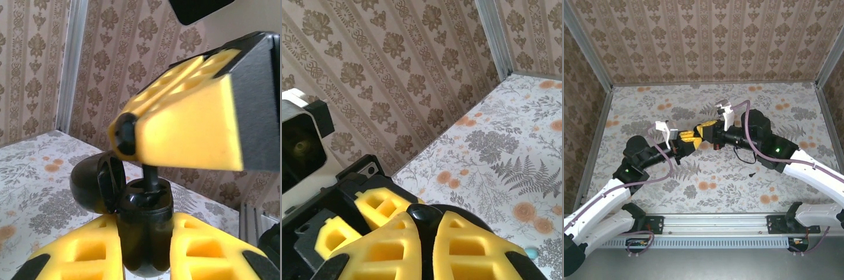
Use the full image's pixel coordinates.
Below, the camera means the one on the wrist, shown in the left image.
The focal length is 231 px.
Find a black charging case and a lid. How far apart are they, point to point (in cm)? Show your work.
Black charging case: at (145, 227), depth ~ 7.2 cm
Lid: at (92, 183), depth ~ 7.3 cm
Difference across the image ~ 2.1 cm
Depth difference = 7.3 - 7.2 = 0.1 cm
Distance = sqrt(difference across the image**2 + depth difference**2) = sqrt(2.1**2 + 0.1**2) = 2.1 cm
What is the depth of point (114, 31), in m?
0.761
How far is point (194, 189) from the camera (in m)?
0.804
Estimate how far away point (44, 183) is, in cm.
58.5
